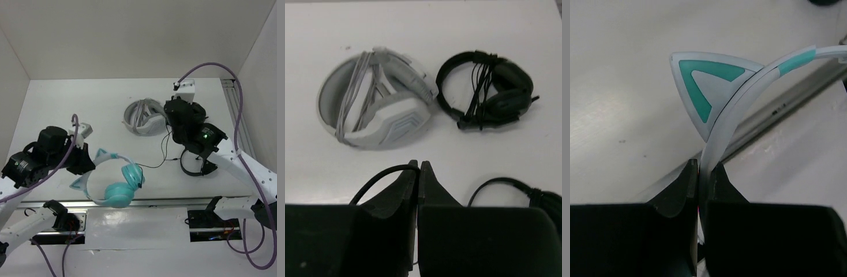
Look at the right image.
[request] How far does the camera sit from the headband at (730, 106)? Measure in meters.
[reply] 0.122
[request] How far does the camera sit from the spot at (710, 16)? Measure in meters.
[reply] 0.367
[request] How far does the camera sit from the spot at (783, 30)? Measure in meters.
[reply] 0.409
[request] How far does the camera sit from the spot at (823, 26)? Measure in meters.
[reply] 0.435
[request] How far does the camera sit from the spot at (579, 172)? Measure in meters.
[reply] 0.332
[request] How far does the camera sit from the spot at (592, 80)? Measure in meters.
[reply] 0.326
